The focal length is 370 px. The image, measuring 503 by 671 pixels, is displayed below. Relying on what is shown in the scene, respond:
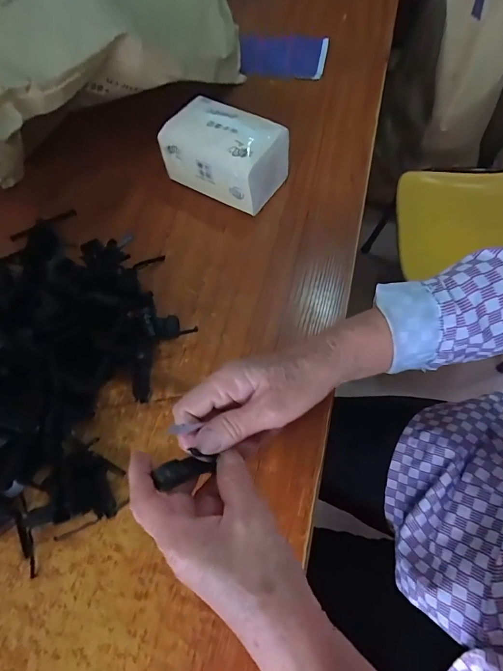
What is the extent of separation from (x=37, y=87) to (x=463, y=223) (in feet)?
2.902

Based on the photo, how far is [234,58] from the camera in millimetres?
547

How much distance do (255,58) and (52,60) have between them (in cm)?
40.0

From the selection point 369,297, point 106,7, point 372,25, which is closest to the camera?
point 106,7

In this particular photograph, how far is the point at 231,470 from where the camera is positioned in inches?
9.62

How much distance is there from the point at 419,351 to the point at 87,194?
0.450 metres

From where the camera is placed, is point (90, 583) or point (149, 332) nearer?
point (90, 583)

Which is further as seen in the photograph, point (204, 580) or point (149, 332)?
point (149, 332)

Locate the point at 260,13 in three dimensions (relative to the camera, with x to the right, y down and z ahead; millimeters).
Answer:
(18, -643, 737)

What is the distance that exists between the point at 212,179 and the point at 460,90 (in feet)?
2.582

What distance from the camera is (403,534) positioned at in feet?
1.204

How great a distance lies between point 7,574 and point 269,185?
0.453m

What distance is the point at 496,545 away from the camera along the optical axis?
0.974ft

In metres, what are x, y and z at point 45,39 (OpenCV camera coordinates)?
(-0.208, -0.299, 0.372)

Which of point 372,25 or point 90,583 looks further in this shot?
point 372,25

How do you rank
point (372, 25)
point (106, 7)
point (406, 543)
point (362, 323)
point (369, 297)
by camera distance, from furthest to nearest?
point (369, 297)
point (372, 25)
point (106, 7)
point (406, 543)
point (362, 323)

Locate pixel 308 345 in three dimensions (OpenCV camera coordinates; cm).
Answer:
(4.2, 0.8, 27.0)

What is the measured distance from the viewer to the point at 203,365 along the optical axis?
14.56 inches

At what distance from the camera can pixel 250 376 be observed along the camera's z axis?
257 mm

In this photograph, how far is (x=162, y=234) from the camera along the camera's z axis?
45.1 centimetres

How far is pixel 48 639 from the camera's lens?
10.92 inches

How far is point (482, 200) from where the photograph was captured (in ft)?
2.701

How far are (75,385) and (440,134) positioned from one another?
1.006 m
